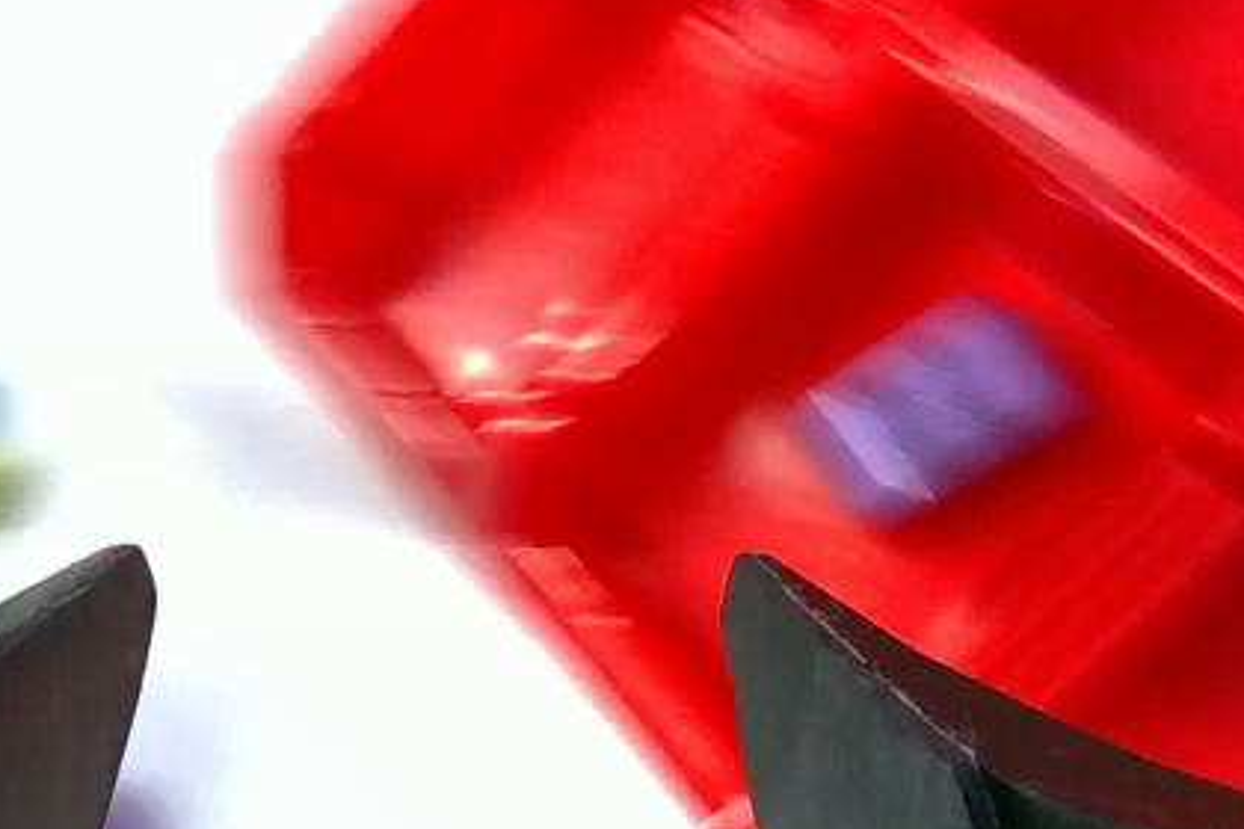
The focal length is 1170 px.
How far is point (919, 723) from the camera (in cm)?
8.8
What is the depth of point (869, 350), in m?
0.334
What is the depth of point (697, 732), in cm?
30.0
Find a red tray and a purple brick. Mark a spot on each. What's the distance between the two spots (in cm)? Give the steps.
Red tray: pixel (810, 37), depth ≈ 30.0 cm
Purple brick: pixel (961, 392), depth ≈ 28.7 cm
Gap across the image ≈ 9.8 cm
Depth gap = 30.0 - 28.7 = 1.3 cm
Straight-line distance = √(gap across the image² + depth gap²) = √(9.8² + 1.3²) = 9.9 cm
